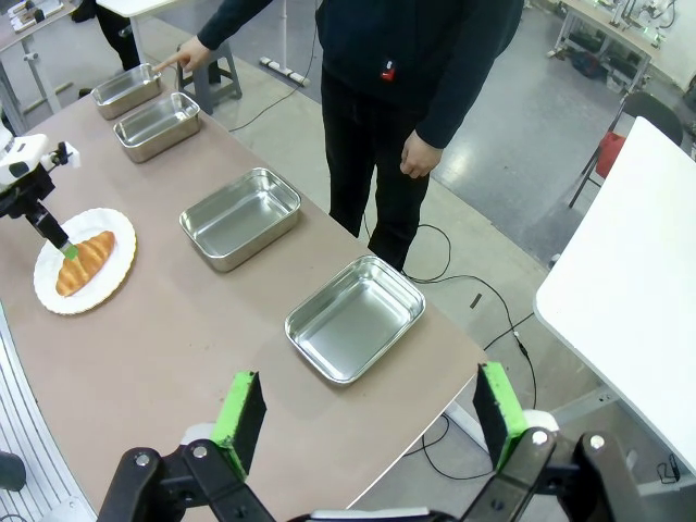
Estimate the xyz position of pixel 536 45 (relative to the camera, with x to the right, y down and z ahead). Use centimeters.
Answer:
(196.4, -233.8, 331.8)

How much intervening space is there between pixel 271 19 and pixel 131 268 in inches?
135.56

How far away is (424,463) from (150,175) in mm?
1263

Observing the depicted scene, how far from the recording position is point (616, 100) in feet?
9.654

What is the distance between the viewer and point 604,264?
0.718m

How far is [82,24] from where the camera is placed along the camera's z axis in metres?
3.011

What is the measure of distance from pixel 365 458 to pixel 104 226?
0.606 metres

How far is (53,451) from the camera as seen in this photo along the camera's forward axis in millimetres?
542

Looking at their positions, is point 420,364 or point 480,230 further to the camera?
point 480,230

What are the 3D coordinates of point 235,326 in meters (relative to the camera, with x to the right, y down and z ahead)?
(-0.170, 0.087, 0.571)

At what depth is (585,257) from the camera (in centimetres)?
72.3

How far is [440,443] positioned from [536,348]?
0.593 m

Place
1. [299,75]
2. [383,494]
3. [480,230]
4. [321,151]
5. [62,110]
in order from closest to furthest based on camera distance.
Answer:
[62,110] → [383,494] → [480,230] → [321,151] → [299,75]

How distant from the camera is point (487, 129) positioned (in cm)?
235.2

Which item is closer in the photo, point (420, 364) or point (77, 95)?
point (420, 364)

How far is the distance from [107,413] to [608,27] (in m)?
3.371

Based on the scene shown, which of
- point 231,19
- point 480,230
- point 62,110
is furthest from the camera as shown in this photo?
point 480,230

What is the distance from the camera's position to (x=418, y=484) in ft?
4.089

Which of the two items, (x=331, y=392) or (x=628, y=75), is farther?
(x=628, y=75)

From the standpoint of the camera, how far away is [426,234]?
6.012 feet

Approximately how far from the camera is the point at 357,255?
2.156 feet

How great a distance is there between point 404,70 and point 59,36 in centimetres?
446.2

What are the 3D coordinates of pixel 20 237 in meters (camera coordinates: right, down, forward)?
(-0.695, -0.066, 0.622)
